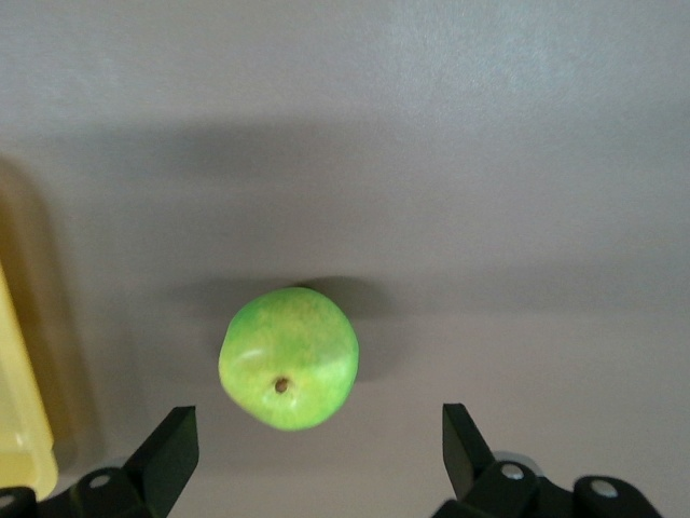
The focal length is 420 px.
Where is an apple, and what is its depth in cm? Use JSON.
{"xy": [288, 360], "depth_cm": 21.8}
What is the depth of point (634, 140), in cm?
23.8
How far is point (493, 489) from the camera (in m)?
0.098
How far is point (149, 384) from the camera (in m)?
0.312
